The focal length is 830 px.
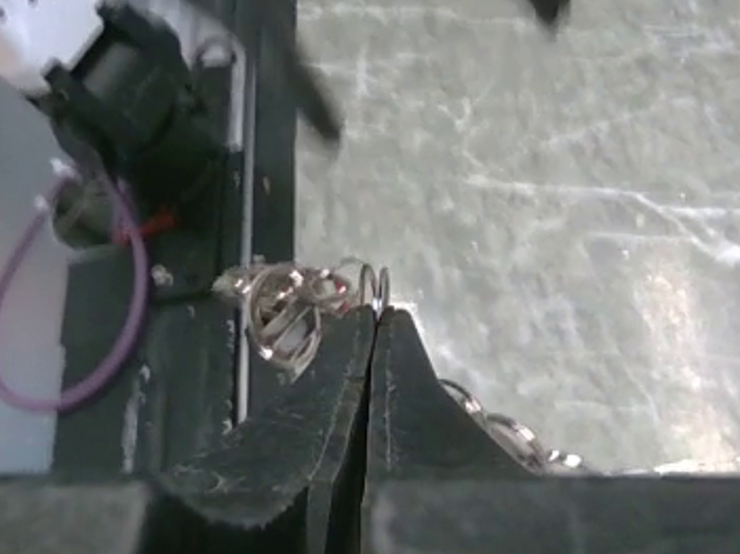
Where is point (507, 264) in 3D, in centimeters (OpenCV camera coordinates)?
(8.2, -0.8, 49.4)

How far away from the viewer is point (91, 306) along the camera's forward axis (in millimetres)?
566

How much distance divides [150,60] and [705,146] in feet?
1.100

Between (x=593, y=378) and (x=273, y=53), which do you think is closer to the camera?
(x=273, y=53)

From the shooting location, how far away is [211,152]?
1.897ft

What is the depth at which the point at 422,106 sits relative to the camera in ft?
1.863

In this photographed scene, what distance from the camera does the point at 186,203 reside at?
0.578m

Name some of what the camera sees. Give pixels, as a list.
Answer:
- keyring (291,304)

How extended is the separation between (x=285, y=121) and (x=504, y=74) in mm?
161

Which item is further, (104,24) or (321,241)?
(321,241)

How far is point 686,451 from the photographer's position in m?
0.417

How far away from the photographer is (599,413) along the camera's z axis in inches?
17.27

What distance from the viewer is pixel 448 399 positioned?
0.331ft

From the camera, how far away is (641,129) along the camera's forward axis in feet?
1.665

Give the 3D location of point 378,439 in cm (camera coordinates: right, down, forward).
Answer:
(0.1, 1.7, 8.9)

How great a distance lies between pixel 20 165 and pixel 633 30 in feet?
1.550

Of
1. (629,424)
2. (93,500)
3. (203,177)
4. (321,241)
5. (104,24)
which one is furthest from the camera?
(203,177)

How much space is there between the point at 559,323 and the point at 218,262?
22.7 cm
